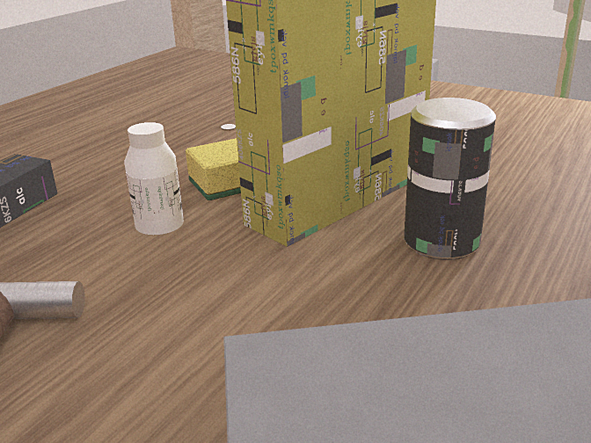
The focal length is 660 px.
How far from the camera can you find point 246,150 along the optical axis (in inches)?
22.17

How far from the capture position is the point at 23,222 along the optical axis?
0.627 metres

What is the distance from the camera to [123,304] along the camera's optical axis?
50.4cm

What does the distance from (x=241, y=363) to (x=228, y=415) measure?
3.6 centimetres

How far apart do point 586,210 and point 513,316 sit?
0.984 feet

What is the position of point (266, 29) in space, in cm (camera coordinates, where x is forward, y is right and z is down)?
(49.1, -2.1, -14.3)

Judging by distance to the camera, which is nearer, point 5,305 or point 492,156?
point 5,305

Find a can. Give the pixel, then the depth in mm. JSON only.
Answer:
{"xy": [448, 177], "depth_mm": 504}

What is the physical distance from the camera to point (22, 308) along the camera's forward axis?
18.80 inches

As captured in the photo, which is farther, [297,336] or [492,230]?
[492,230]

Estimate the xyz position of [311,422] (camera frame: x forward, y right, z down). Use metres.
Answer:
(0.301, 0.008, 0.092)

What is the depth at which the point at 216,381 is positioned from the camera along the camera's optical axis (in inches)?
16.75

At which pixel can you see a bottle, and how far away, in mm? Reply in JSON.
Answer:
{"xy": [153, 180], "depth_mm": 573}

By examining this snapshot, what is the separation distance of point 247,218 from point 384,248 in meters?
0.128

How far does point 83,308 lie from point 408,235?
267mm

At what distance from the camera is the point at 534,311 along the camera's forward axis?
368 mm

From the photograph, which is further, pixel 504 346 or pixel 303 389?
pixel 504 346

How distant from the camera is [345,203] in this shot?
60.9 cm

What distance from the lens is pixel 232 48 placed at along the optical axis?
0.528 meters
